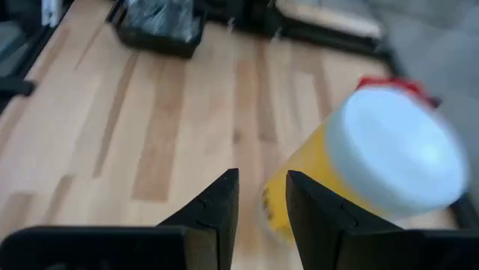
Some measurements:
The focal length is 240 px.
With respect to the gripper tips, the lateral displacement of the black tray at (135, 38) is 19.1cm to the left.
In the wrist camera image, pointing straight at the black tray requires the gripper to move up.
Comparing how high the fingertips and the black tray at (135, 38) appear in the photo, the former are lower.
